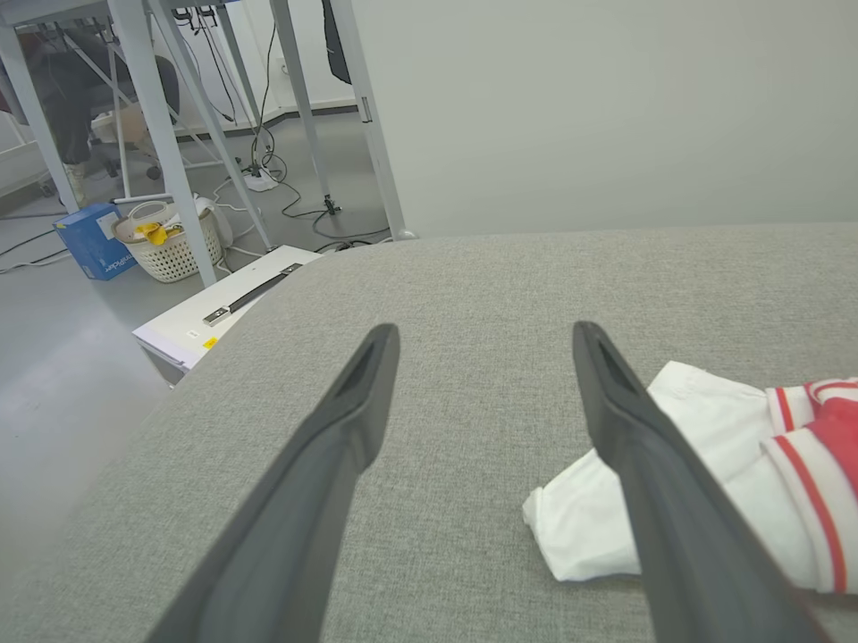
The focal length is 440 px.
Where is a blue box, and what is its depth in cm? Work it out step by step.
Position in the image: (101, 255)
Edge pixels: (82, 210), (115, 275)
Apparent size = √((115 − 82)² + (275 − 210)²) = 73 px
Real size ≈ 19.4 cm
Distance = focal length × real size / apparent size = 440 × 19.4 / 73 = 116.9 cm
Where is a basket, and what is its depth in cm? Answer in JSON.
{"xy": [165, 260], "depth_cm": 108.6}
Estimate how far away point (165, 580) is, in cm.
18.5
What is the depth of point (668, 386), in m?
0.216
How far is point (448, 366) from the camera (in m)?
0.262
